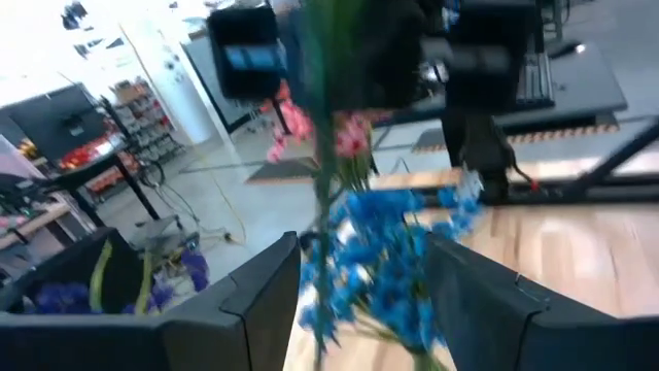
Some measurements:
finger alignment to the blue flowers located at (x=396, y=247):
0.042 m right, 0.083 m down
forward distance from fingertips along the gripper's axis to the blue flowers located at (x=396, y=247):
0.143 m
